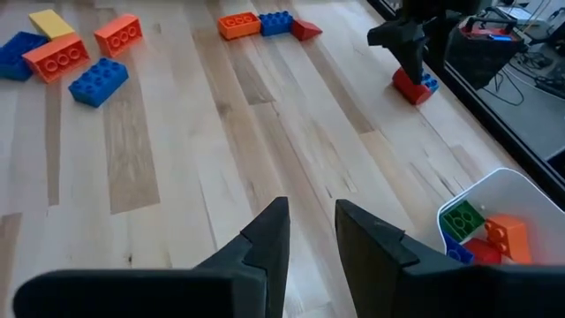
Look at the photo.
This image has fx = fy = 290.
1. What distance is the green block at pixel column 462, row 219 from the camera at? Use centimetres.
approx. 32.0 cm
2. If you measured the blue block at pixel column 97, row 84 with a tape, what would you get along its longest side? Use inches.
approx. 2.7 in
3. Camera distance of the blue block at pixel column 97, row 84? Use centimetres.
approx. 34.4 cm
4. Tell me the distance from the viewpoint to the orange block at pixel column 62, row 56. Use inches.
approx. 14.3 in
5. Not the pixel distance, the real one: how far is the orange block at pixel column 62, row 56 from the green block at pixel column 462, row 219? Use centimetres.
approx. 52.6 cm
